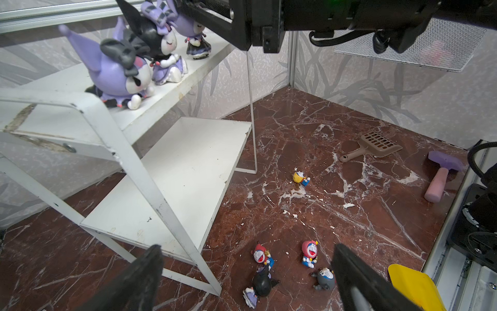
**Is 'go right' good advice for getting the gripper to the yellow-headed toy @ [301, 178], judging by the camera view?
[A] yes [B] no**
[A] yes

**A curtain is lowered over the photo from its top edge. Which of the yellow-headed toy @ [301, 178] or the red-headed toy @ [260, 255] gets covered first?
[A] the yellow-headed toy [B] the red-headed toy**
[A] the yellow-headed toy

